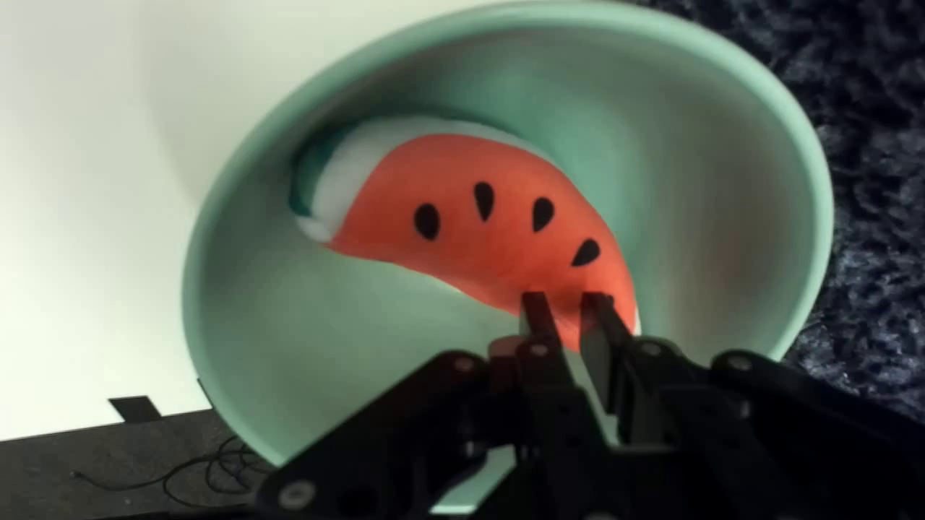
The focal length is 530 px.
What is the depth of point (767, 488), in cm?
7.6
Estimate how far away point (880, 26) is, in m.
0.115
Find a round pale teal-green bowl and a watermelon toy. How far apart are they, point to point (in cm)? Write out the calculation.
Round pale teal-green bowl: pixel (673, 128), depth ≈ 15.4 cm
Watermelon toy: pixel (428, 193), depth ≈ 13.8 cm
Offset across the image ≈ 7.3 cm
Depth offset = 15.4 − 13.8 = 1.6 cm
Distance = √(offset across the image² + depth offset²) = √(7.3² + 1.6²) = 7.5 cm
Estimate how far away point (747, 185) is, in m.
0.145
